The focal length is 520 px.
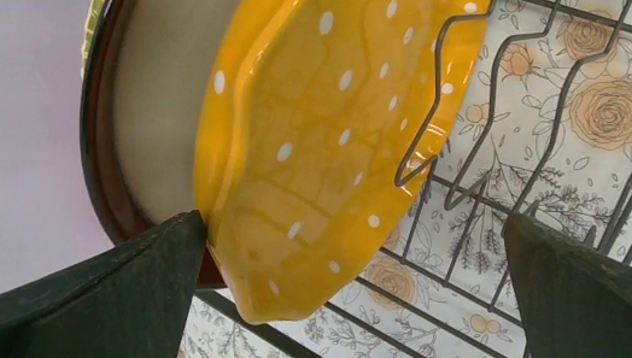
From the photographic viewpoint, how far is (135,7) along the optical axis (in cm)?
15.5

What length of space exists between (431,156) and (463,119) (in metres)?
0.031

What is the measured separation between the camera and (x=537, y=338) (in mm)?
117

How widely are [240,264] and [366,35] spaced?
0.096 meters

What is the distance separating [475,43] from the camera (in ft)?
0.893

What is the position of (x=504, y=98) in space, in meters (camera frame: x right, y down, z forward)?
(0.107, -0.046, 0.284)

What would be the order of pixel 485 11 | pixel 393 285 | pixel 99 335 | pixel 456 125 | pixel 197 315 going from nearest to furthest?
pixel 99 335 → pixel 485 11 → pixel 456 125 → pixel 393 285 → pixel 197 315

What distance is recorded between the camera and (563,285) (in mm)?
102

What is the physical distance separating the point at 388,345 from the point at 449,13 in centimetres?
24.3

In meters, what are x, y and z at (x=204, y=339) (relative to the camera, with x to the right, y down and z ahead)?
(-0.102, 0.148, 0.494)

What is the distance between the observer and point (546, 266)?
4.35 inches

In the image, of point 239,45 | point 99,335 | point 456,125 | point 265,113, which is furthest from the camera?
point 456,125

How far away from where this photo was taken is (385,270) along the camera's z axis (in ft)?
1.188

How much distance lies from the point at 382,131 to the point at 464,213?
0.100 meters

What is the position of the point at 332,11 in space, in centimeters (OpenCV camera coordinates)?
(0.6, -5.5, 16.8)

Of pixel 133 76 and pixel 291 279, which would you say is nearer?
pixel 133 76

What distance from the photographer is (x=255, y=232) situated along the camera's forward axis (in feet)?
0.632

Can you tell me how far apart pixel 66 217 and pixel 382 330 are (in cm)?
26.0

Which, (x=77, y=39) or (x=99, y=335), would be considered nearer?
(x=99, y=335)

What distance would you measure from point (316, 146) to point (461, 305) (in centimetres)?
19.1

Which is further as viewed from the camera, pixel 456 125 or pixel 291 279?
pixel 456 125

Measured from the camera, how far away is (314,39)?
0.168 meters

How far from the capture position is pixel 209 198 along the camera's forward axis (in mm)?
150
